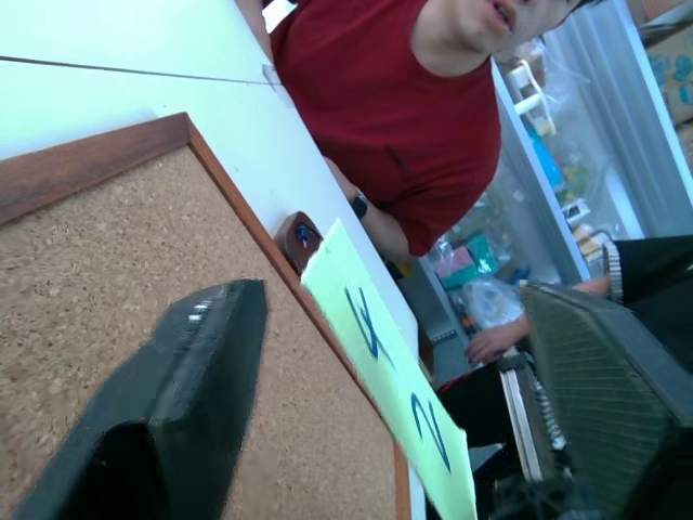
Please compute the straight-line distance between pixel (197, 390) and pixel (471, 92). In centimetres, please.
roughly 77 cm
ok so pixel (196, 151) and pixel (245, 298), which one is further away from the camera in this shot
pixel (196, 151)
For the log: distance between pixel (129, 294) and pixel (196, 151) in centimetres?
roughly 12 cm
what's the real distance pixel (322, 125) to pixel (245, 298)
In centimetres, please.
roughly 67 cm
